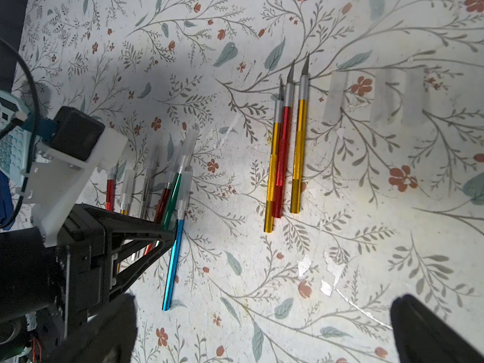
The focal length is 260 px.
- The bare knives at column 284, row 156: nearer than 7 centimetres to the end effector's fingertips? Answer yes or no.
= no
